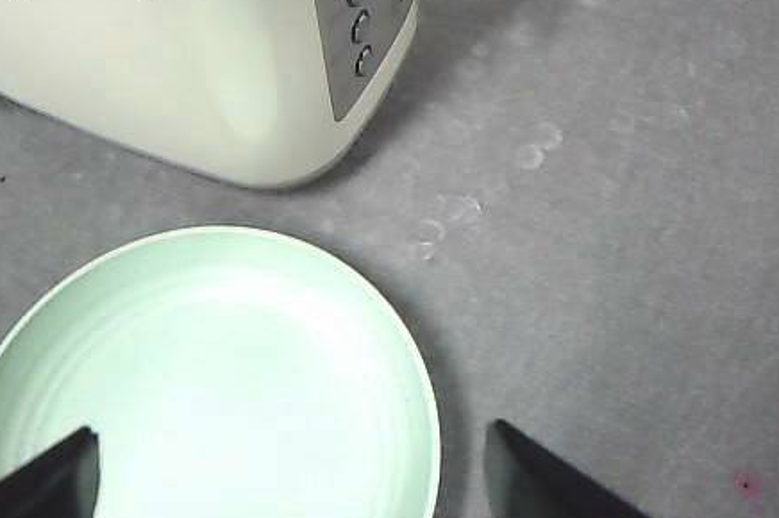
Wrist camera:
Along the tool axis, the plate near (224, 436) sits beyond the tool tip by 0.193 m.
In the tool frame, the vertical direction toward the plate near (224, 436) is down.
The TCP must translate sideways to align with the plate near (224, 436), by 0.030 m left.
